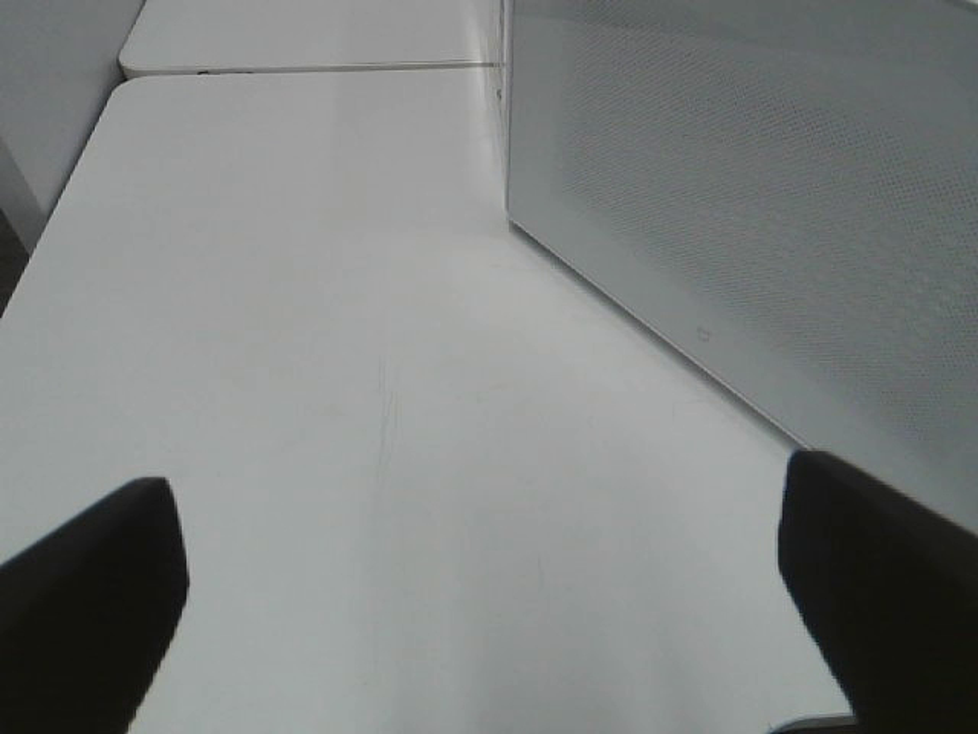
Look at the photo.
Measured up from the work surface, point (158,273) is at 0.0 centimetres.
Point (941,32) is 23.8 centimetres above the work surface.
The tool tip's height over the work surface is 26.0 centimetres.
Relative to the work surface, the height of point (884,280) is 13.6 centimetres.
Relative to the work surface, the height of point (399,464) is 0.0 centimetres.
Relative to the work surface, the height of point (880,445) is 5.0 centimetres.
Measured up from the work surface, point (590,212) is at 6.3 centimetres.
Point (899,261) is 14.8 centimetres above the work surface.
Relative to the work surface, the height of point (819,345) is 8.1 centimetres.
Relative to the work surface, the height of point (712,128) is 15.9 centimetres.
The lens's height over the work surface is 37.2 centimetres.
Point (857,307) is 11.5 centimetres above the work surface.
